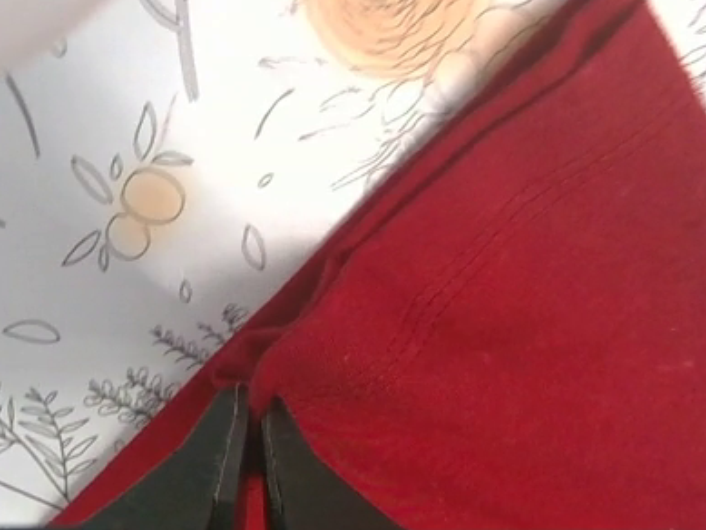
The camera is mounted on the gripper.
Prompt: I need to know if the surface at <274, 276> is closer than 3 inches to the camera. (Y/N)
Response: N.

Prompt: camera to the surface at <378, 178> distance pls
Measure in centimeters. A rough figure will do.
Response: Approximately 16 centimeters.

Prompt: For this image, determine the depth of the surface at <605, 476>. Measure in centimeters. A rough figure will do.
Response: Approximately 19 centimeters.

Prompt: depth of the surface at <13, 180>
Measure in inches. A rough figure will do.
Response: Approximately 5 inches.

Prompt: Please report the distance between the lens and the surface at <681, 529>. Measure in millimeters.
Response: Approximately 208 millimeters.

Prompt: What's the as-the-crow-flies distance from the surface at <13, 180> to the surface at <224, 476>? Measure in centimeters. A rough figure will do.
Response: Approximately 8 centimeters.

